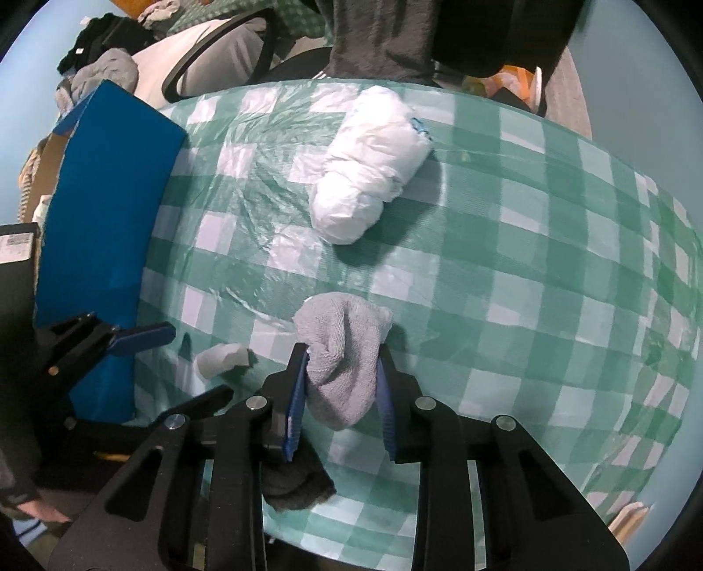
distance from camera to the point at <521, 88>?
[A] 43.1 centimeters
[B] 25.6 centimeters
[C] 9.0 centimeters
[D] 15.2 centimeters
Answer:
A
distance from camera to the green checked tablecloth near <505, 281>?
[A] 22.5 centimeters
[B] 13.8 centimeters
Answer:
B
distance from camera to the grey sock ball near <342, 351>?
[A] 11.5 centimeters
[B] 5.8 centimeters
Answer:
A
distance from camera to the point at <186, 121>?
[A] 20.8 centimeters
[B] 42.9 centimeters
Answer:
A
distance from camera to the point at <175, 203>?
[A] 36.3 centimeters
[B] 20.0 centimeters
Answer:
B
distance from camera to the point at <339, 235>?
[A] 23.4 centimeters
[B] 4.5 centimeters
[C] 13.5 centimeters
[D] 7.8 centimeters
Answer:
C
